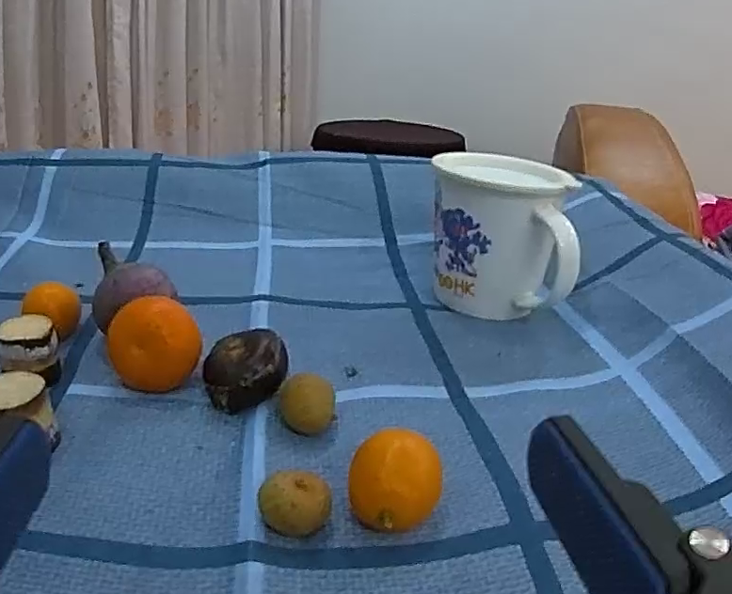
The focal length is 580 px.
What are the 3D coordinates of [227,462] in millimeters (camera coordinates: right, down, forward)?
(-57, 71, 233)

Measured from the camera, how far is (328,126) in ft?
7.431

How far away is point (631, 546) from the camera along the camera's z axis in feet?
0.242

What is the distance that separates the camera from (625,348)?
32.5 centimetres

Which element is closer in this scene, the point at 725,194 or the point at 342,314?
the point at 342,314

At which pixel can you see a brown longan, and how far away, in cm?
(294, 502), 19.2 cm

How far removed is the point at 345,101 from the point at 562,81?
1.035m

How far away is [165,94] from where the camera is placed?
5.761 feet

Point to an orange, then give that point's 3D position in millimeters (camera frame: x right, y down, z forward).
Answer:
(395, 478), at (12, 65, 199)

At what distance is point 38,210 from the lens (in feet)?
1.516

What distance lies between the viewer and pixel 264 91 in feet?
7.484

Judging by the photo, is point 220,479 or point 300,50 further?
point 300,50

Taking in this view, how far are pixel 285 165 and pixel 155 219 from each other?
0.424 feet

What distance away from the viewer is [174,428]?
0.810ft

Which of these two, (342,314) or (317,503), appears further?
(342,314)

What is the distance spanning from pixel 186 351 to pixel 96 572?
11.9cm

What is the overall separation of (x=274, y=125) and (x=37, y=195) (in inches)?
79.98

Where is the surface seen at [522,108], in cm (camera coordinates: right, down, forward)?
(72.2, -82.7, 242.9)

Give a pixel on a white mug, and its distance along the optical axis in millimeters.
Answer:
[497, 234], 353 millimeters

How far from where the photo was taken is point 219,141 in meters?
2.125
